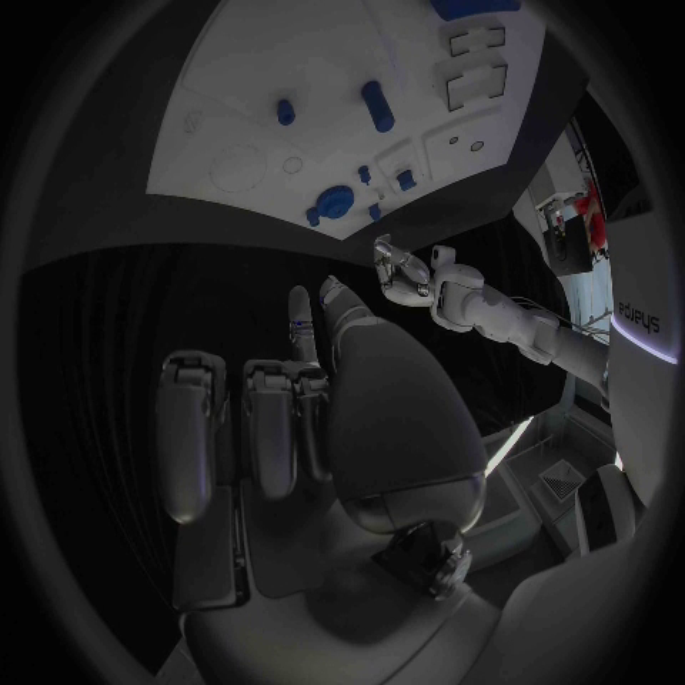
point column 488, row 214 vs point column 281, row 167, which is further away
A: point column 488, row 214 B: point column 281, row 167
Answer: A
Point column 473, row 207 further away than point column 464, row 368?
A: Yes B: No
Answer: B
Which one's further back, point column 391, row 134 or point column 493, row 428?
A: point column 391, row 134 B: point column 493, row 428
Answer: B
I'd like the distance from the camera to point column 209, row 340.
A: 68cm B: 111cm
Answer: A
